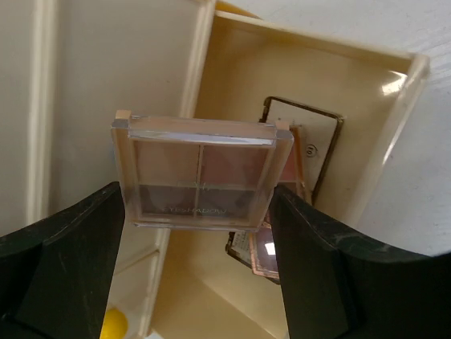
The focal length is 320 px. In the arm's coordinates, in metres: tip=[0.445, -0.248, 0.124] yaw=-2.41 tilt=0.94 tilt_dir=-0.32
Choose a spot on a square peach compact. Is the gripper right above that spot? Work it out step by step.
Square peach compact: pixel (192, 173)
Going straight down, the gripper lands at: (197, 189)
Gap right in the image ≈ 0.011 m
Gap up in the image ≈ 0.011 m
Image right, in the arm's axes = (cos(yaw), sin(yaw)) = (cos(-2.41), sin(-2.41)) = (-0.744, -0.668)
Image up, in the arm's axes = (-sin(yaw), cos(yaw)) = (0.668, -0.744)
Move = gap right × image right + gap up × image up = 0.011 × (-0.744, -0.668) + 0.011 × (0.668, -0.744) = (-0.001, -0.016) m
New position = tip + move = (0.445, -0.248) + (-0.001, -0.016) = (0.444, -0.264) m
Distance to move = √((-0.001)² + (-0.016)²) = 0.016 m
Lined up (within 0.02 m)? 0.016 < 0.02, so yes
